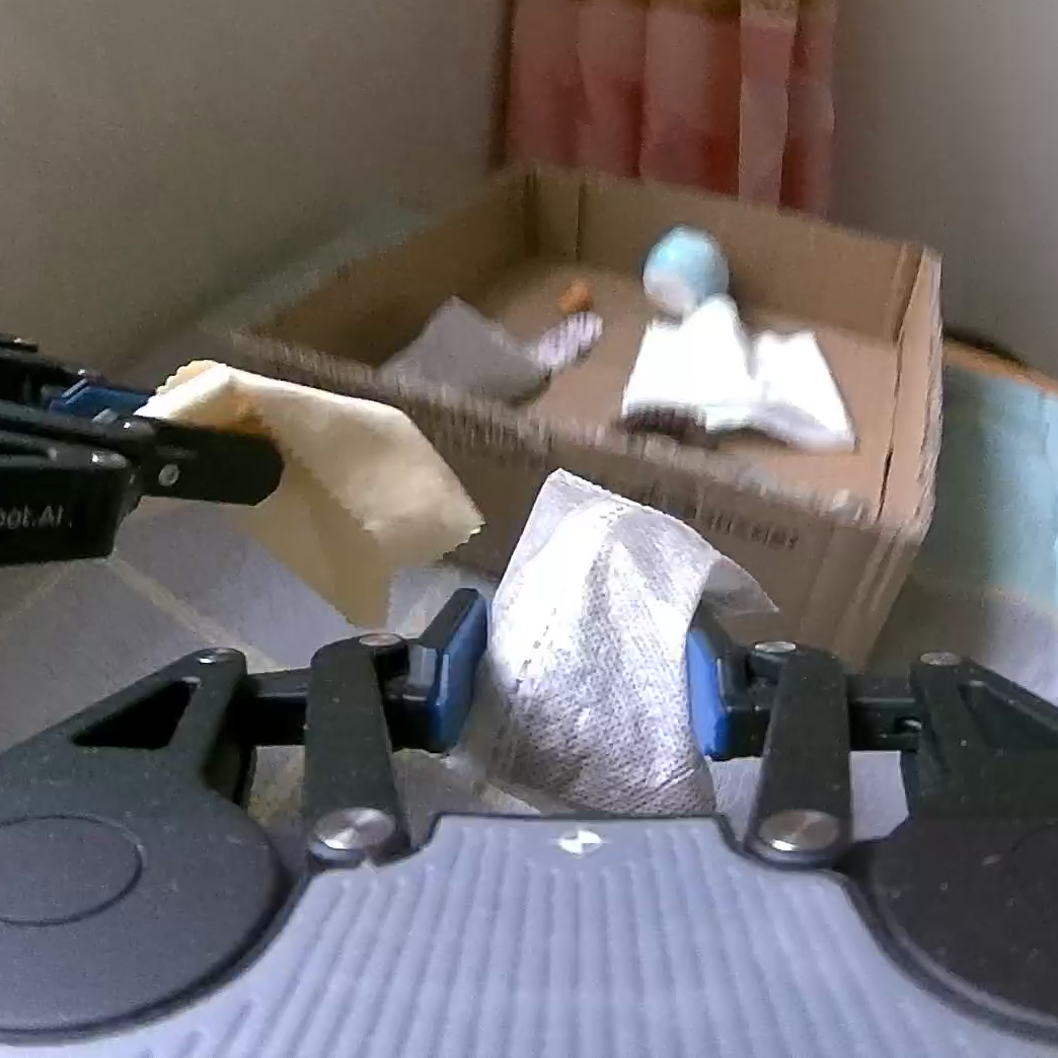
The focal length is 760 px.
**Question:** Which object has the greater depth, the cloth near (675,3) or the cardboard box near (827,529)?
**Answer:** Of the cloth near (675,3) and the cardboard box near (827,529), the more distant from the viewpoint is the cloth.

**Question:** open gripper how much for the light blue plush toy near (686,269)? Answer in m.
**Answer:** In reality, the light blue plush toy near (686,269) is 0.048 m wide.

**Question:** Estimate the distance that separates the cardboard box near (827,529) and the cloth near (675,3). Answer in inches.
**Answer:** The Euclidean distance from the cardboard box near (827,529) to the cloth near (675,3) measures 24.2 in.

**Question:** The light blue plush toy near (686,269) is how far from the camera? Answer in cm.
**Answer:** The light blue plush toy near (686,269) has a depth from the camera of 39.4 cm.

